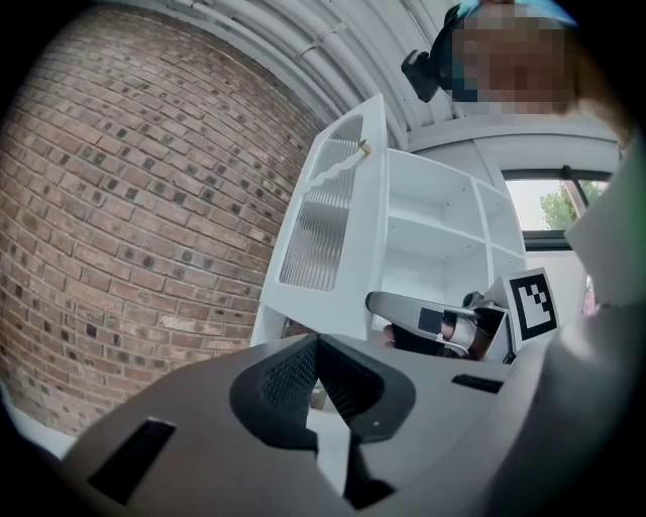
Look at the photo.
Prompt: Straight-line distance, the spot at pixel column 391, row 298 to the spot at pixel column 233, row 252? Answer in mm.
Response: 579 millimeters

Prompt: In terms of distance to the camera, which is greater: the spot at pixel column 230, row 308 or the spot at pixel column 384, row 315?
Response: The spot at pixel column 230, row 308

Prompt: Depth reading at the spot at pixel column 233, row 252? Answer in mm.
Response: 545 millimeters

